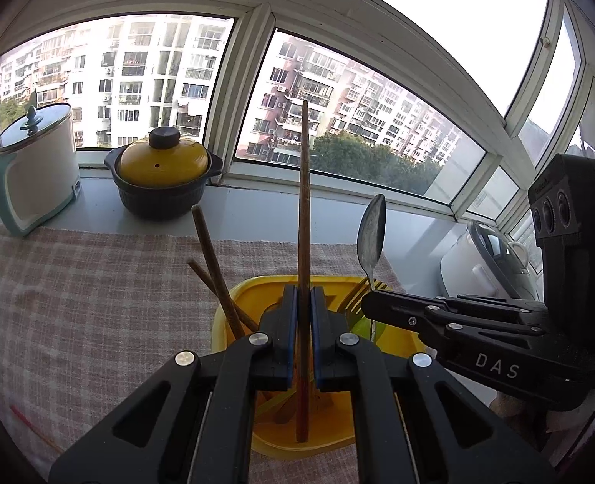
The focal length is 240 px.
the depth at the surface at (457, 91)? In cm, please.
about 37.5 centimetres

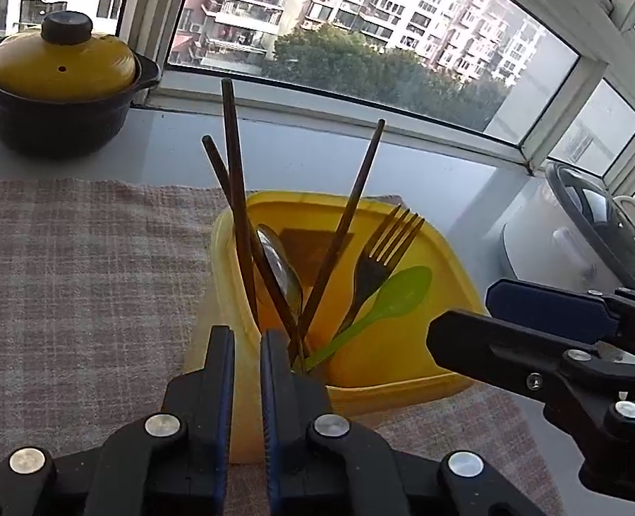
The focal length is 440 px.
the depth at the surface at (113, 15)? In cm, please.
about 41.6 centimetres

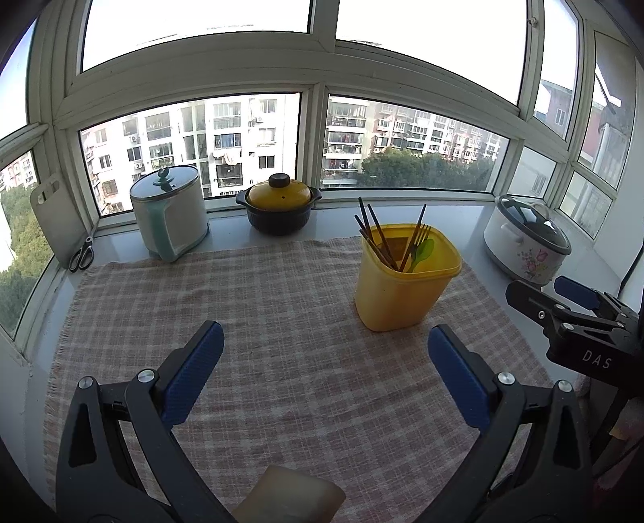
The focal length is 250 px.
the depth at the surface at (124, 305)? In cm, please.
about 33.8 centimetres

